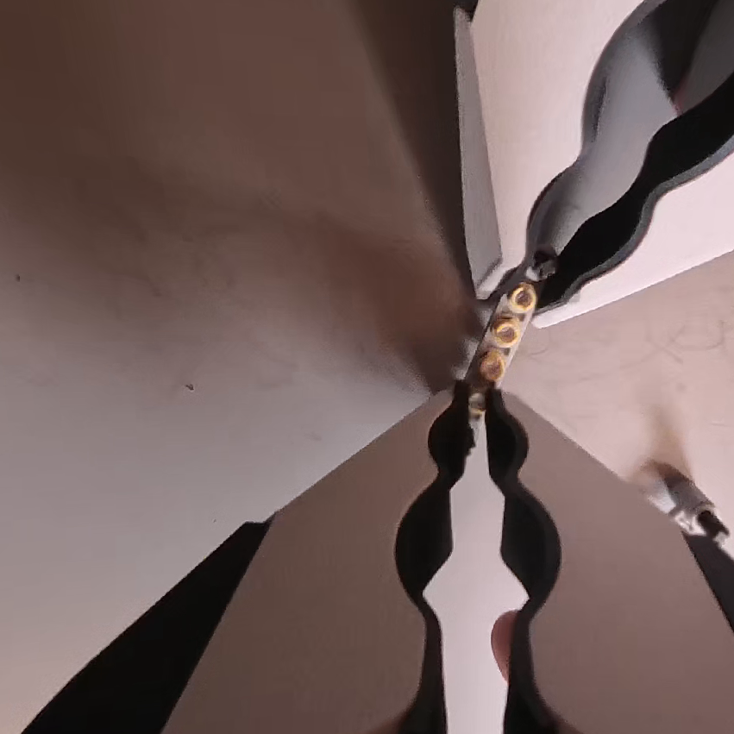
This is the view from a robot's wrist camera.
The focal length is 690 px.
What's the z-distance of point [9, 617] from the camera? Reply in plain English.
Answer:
Point [9, 617] sits 18.8 centimetres from the camera.
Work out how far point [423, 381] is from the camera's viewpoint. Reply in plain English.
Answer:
Relative to the camera, point [423, 381] sits at a depth of 16.5 centimetres.
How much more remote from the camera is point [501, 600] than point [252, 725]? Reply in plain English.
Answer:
The range offset of point [501, 600] beyond point [252, 725] is 11.1 centimetres.
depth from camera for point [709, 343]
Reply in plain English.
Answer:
The depth of point [709, 343] is 15.8 centimetres.
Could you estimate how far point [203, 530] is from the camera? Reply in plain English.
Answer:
Seen from the camera, point [203, 530] lies at a depth of 17.9 centimetres.
